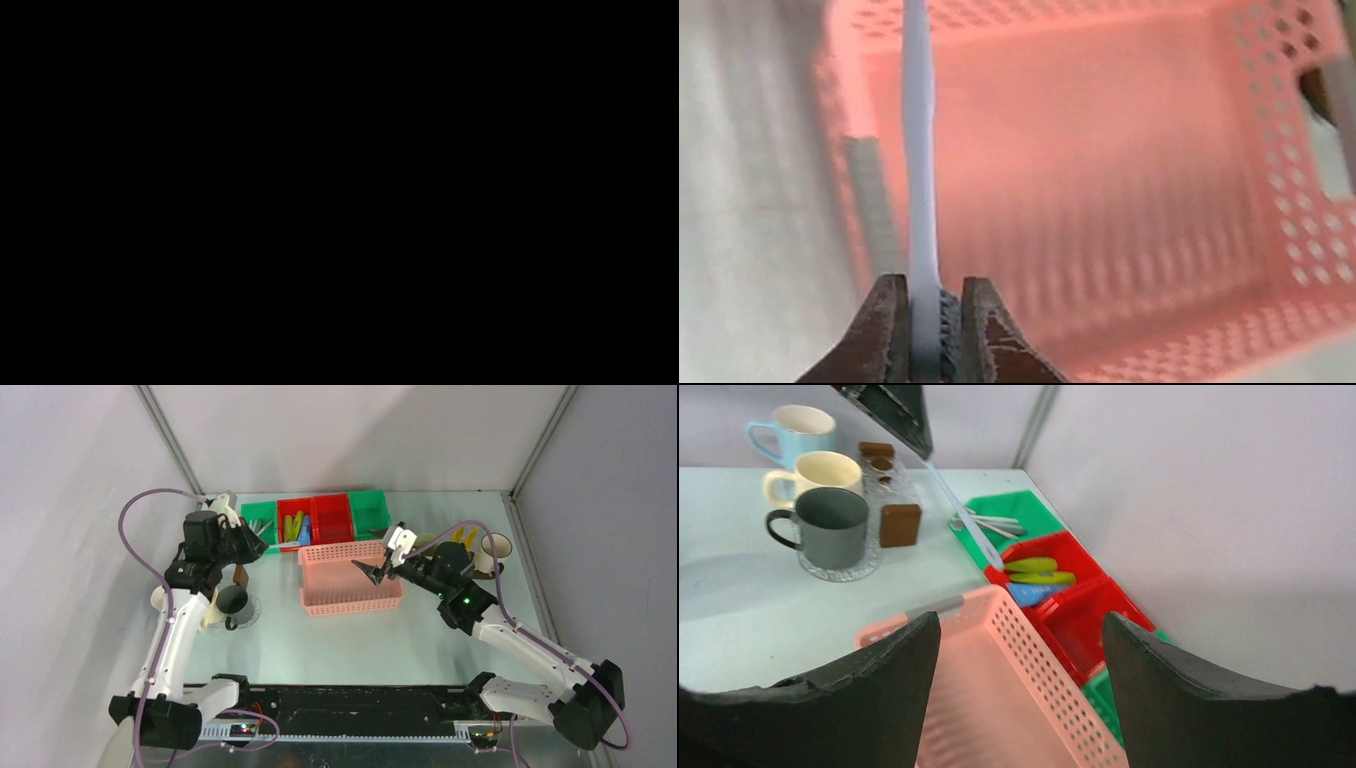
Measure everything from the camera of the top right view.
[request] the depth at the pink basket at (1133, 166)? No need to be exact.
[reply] 50 cm.
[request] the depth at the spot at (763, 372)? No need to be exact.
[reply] 38 cm.
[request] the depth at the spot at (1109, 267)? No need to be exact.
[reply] 48 cm.
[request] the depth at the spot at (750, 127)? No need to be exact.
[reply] 39 cm.
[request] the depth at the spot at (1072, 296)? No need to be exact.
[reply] 47 cm.
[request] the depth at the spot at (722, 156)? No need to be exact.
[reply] 39 cm.
